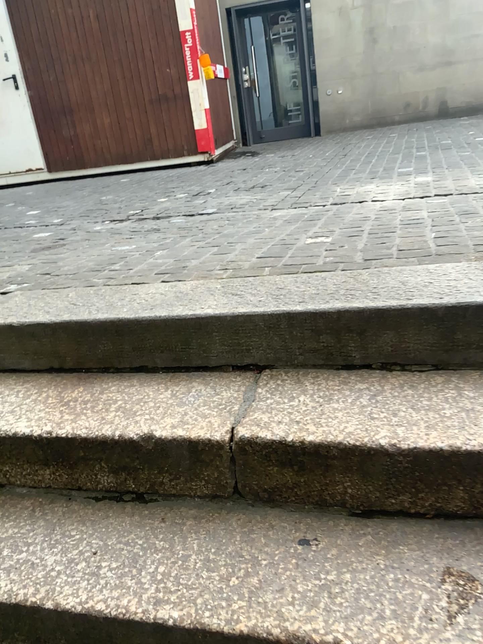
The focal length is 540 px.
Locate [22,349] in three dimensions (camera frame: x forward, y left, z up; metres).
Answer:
(1.59, 0.64, -0.10)

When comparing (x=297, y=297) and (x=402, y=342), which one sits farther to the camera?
(x=297, y=297)

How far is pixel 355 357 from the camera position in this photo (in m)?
1.32

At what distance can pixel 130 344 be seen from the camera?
4.82ft

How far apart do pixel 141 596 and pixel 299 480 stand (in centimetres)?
37

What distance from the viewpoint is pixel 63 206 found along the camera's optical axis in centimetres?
474

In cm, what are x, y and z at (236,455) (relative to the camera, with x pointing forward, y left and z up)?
(114, 1, -30)

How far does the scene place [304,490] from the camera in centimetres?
111

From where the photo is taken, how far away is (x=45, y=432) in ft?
4.22

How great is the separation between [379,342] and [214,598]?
0.67m

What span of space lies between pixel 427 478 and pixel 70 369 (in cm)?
101

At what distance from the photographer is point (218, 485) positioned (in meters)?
1.18

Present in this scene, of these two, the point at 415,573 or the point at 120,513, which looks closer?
the point at 415,573

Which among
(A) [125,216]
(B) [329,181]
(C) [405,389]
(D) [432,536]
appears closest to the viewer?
(D) [432,536]

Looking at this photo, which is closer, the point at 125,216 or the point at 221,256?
the point at 221,256

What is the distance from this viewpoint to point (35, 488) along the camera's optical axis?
1325 millimetres

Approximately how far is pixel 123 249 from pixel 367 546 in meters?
1.87

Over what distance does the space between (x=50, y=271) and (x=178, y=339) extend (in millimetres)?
1056

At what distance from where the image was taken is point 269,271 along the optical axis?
5.58 feet

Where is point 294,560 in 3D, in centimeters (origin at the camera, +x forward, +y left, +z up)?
(101, -10, -46)

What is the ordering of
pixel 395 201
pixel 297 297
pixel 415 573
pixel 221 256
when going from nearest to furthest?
1. pixel 415 573
2. pixel 297 297
3. pixel 221 256
4. pixel 395 201

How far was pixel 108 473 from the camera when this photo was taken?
1.25 m

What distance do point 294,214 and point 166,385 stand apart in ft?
5.85
